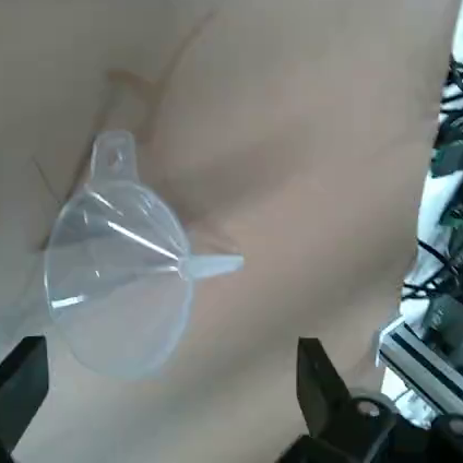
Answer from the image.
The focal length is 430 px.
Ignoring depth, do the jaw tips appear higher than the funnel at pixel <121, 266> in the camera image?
no
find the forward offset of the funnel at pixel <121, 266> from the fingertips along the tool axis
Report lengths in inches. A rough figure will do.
4
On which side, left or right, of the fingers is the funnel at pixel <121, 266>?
left
